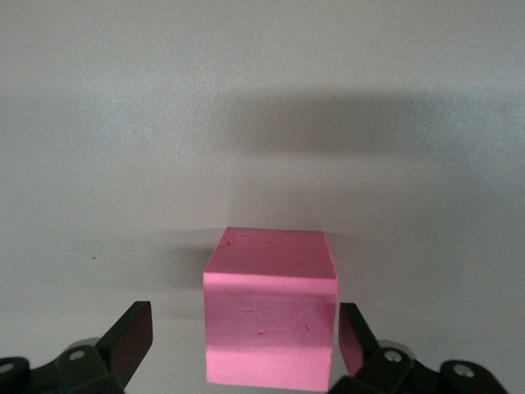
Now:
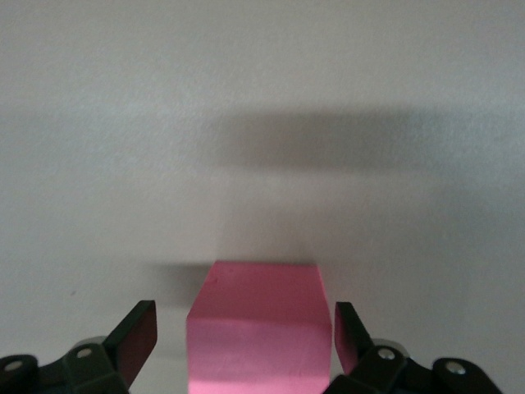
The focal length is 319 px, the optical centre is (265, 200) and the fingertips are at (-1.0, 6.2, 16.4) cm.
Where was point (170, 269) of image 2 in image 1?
[181, 241]
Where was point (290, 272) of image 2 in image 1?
[298, 238]
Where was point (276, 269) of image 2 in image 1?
[285, 235]
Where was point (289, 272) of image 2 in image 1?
[297, 238]
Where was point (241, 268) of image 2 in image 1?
[252, 233]
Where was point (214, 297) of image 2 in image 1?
[227, 258]
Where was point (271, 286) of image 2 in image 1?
[280, 250]
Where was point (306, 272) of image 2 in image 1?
[313, 237]
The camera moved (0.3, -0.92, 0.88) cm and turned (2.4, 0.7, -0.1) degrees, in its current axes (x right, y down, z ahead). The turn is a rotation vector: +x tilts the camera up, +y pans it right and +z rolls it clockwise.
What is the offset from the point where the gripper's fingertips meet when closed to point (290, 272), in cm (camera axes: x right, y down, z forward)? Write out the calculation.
Match in image 1: (298, 238)
Lens distortion: small
Corrected for the turn = (298, 238) rotated by (-2.4, -0.7, 0.1) degrees = (294, 252)
Disparity in y = 252 - 272 = -20 px
Pixels from centre = 252 - 200 = 52 px
Depth = (focal length * move down - pixels from centre * move ahead) / disparity = (319 * (-0.92) - 52 * 0.88) / (-20) = (-293.48 - 45.76) / (-20) = -339.24 / (-20) = 17.0 cm
Right of the camera = (x - centre x) * depth / focal length = (290 - 265) * 17.0 / 319 = 1.3 cm
Down from the camera = (y - centre y) * depth / focal length = (272 - 200) * 17.0 / 319 = 3.8 cm
From the fingertips = (right, down, depth) - fingertips = (1.3, 3.8, 17.0) - (-1.0, 6.2, 16.4) = (2.3, -2.4, 0.6) cm
Between the fingers? no
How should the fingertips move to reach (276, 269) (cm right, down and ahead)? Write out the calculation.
Match in image 1: (285, 235)
Lens distortion: small
Corrected for the turn = (285, 235) rotated by (-2.4, -0.7, 0.1) degrees = (281, 249)
Disparity in y = 249 - 269 = -20 px
Pixels from centre = 249 - 200 = 49 px
Depth = (focal length * move down - pixels from centre * move ahead) / disparity = (319 * (-0.92) - 49 * 0.88) / (-20) = (-293.48 - 43.12) / (-20) = -336.6 / (-20) = 16.8 cm
Right of the camera = (x - centre x) * depth / focal length = (276 - 265) * 16.8 / 319 = 0.6 cm
Down from the camera = (y - centre y) * depth / focal length = (269 - 200) * 16.8 / 319 = 3.6 cm
From the fingertips = (right, down, depth) - fingertips = (0.6, 3.6, 16.8) - (-1.0, 6.2, 16.4) = (1.6, -2.6, 0.4) cm
Between the fingers? no
